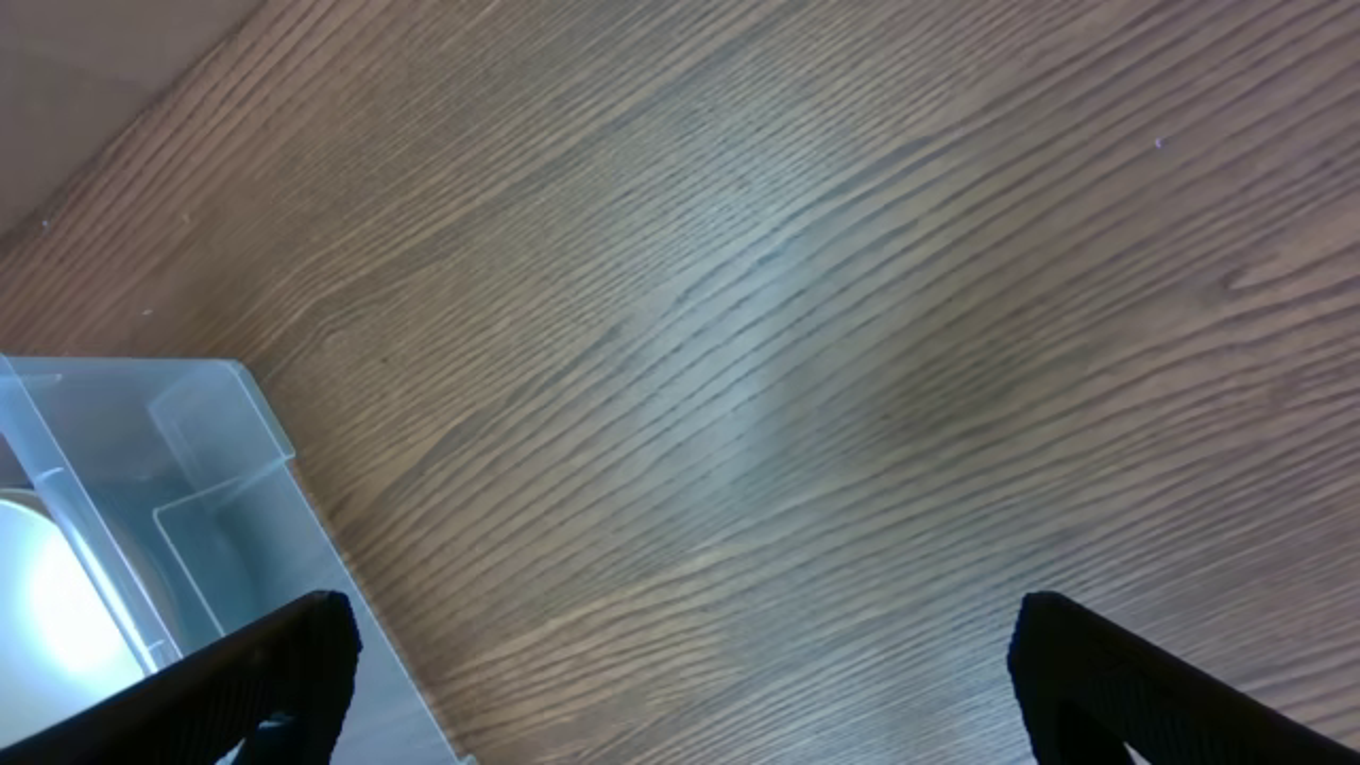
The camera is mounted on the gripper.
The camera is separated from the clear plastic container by 0.385 m.
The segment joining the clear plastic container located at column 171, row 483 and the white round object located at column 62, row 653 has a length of 0.125 m.
